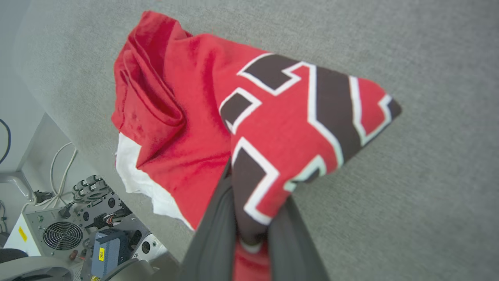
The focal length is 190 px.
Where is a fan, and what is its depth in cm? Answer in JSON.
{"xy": [62, 233], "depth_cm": 61.2}
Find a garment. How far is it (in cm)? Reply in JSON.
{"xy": [187, 117], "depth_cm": 13.0}
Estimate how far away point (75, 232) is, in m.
0.64
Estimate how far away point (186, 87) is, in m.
0.13
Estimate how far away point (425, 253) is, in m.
0.12
